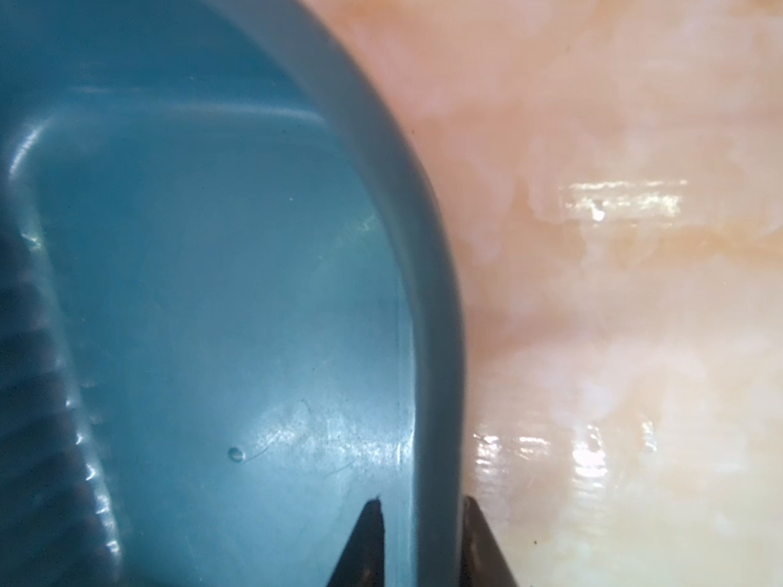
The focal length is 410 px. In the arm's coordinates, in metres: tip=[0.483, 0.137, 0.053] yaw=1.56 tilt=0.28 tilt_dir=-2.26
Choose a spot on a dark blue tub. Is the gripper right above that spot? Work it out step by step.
Dark blue tub: pixel (206, 256)
Where the gripper would land: (436, 430)
Offset right in the picture ≈ -0.069 m
Offset up in the picture ≈ 0.049 m
Picture right, in the arm's axes = (cos(yaw), sin(yaw)) = (cos(1.56), sin(1.56)) = (0.011, 1.000)
Picture up, in the arm's axes = (-sin(yaw), cos(yaw)) = (-1.000, 0.011)
Move = offset right * picture right + offset up * picture up = -0.069 * (0.011, 1.000) + 0.049 * (-1.000, 0.011) = (-0.050, -0.068) m
New position = tip + move = (0.483, 0.137) + (-0.050, -0.068) = (0.433, 0.069) m
Distance to move = sqrt((-0.050)^2 + (-0.068)^2) = 0.084 m
Lined up (within 0.02 m)? 0.084 >= 0.02, so no
